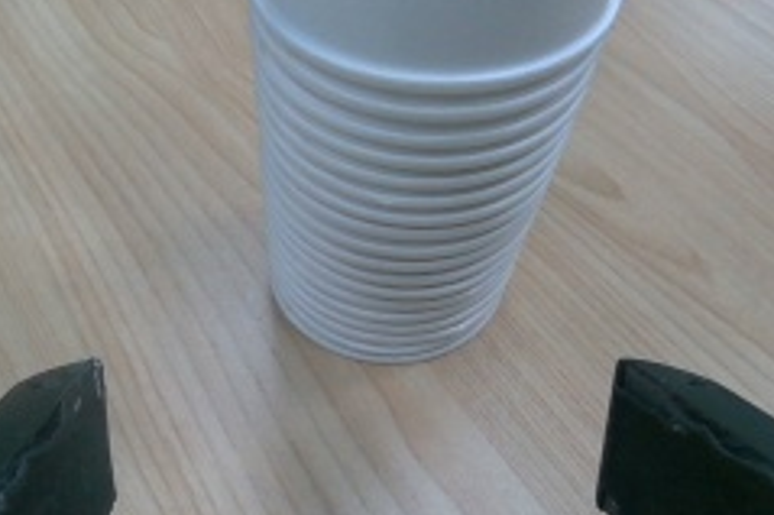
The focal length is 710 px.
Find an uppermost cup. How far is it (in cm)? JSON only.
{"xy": [419, 34], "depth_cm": 11.5}
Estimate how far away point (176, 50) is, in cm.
27.4
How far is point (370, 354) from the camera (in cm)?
19.7
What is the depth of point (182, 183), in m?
0.24
